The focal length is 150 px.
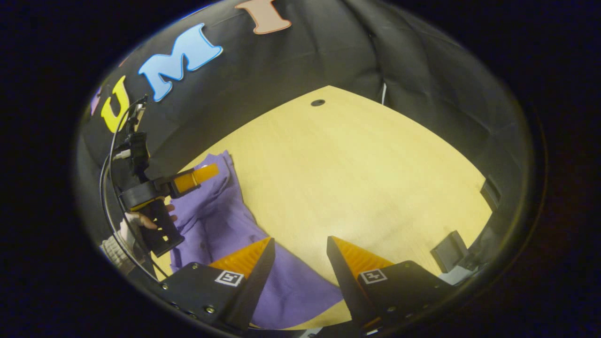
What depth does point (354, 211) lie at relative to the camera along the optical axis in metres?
0.228

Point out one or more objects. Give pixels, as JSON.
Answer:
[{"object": "dark block", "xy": [450, 244]}]

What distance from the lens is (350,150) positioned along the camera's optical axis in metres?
0.308

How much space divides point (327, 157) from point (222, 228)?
0.955 ft

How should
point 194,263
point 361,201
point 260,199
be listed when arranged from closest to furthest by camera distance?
point 194,263 < point 361,201 < point 260,199

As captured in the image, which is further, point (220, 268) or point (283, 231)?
point (283, 231)

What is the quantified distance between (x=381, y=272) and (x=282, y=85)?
672 millimetres

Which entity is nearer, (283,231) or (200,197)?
(283,231)

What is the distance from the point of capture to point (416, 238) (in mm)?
158

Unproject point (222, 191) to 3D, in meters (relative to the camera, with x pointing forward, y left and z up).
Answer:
(0.333, 0.192, -0.053)

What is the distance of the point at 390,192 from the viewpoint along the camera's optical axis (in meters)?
0.222

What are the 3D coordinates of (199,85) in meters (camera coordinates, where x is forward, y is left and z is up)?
(0.372, 0.378, 0.367)

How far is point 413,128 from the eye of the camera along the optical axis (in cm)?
27.9

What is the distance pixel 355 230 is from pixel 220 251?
271 mm

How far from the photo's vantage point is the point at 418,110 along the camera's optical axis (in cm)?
40.0

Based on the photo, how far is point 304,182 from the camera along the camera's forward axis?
298 mm

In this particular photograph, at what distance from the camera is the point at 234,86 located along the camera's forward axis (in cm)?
44.4

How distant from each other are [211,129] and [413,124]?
726 millimetres
